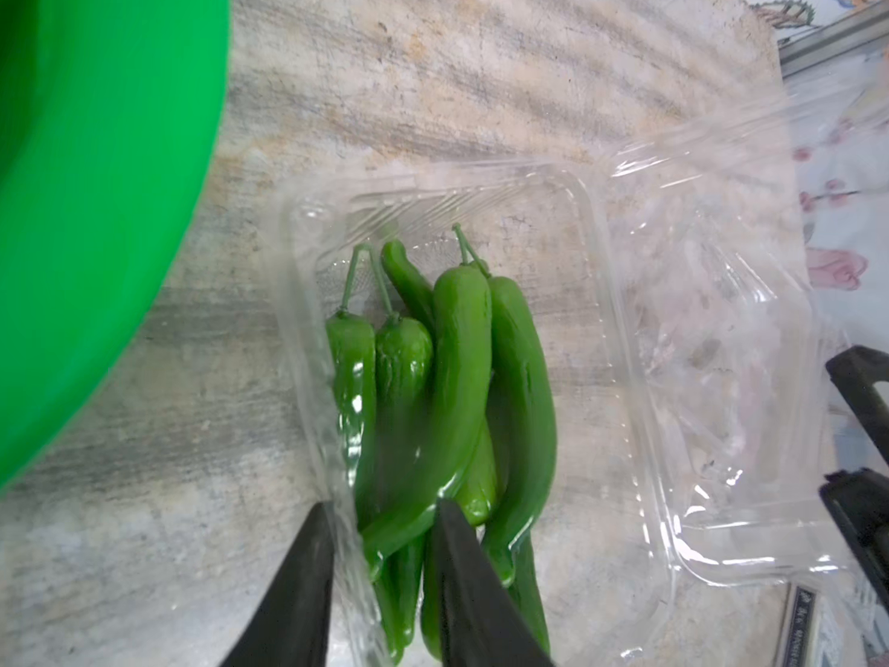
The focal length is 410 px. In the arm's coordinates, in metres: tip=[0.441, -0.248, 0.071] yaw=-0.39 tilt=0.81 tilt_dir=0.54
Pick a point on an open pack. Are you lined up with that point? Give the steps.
Open pack: at (591, 194)
Going straight down, the gripper lands at: (301, 470)
Error right in the picture ≈ 0.181 m
Error up in the picture ≈ 0.132 m
Picture right, in the arm's axes = (cos(yaw), sin(yaw)) = (cos(-0.39), sin(-0.39)) = (0.925, -0.380)
Picture up, in the arm's axes = (-sin(yaw), cos(yaw)) = (0.380, 0.925)
Move = error right * picture right + error up * picture up = 0.181 * (0.925, -0.380) + 0.132 * (0.380, 0.925) = (0.218, 0.053) m
New position = tip + move = (0.441, -0.248) + (0.218, 0.053) = (0.659, -0.195) m
Distance to move = sqrt(0.218^2 + 0.053^2) = 0.224 m
Lined up (within 0.02 m)? 0.224 >= 0.02, so no
